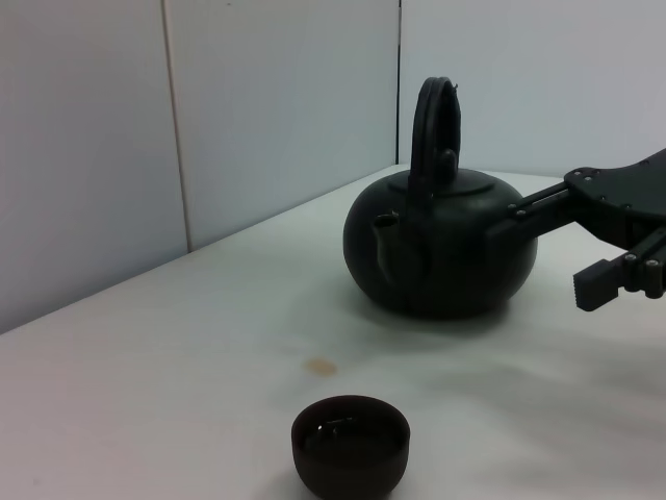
Between pixel x=478, y=24 and pixel x=457, y=210, the one lying at greater depth is pixel x=478, y=24.
Seen from the camera, pixel x=650, y=98 lies at a depth of seventy centimetres.
The camera sees pixel x=27, y=218 at a depth of forty-five centimetres.
Looking through the camera, pixel x=451, y=27 is about seventy-nine centimetres away.
Along the camera's viewing axis, pixel x=138, y=270 is fifty-four centimetres out.
The z-distance from the camera to pixel x=467, y=245 is thirty-nine centimetres.
Taking depth into account, pixel x=467, y=245 and pixel x=457, y=210 are two centimetres apart.
A straight line from pixel x=27, y=218 to pixel x=478, y=24 would be fifty-six centimetres long.
